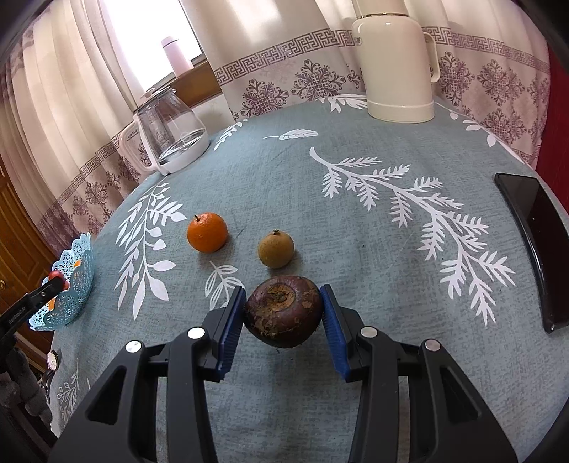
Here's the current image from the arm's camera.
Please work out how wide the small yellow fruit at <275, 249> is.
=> 3 centimeters
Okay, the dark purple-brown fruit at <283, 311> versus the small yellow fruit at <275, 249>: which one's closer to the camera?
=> The dark purple-brown fruit
